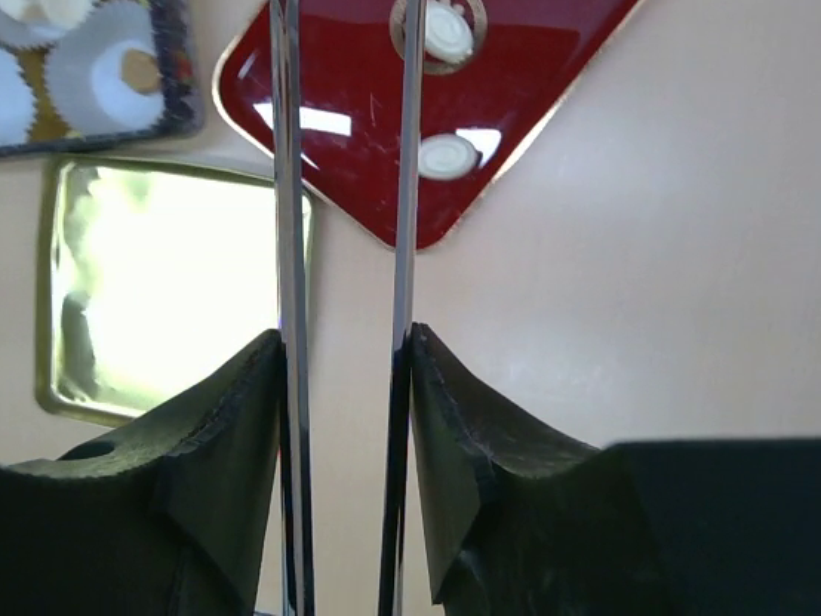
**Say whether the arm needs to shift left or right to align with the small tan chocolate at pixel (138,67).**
left

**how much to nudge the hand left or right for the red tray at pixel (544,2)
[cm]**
right 10.6 cm

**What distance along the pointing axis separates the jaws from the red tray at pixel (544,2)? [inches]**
about 9.5 in

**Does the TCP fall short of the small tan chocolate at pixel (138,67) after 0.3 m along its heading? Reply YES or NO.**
NO

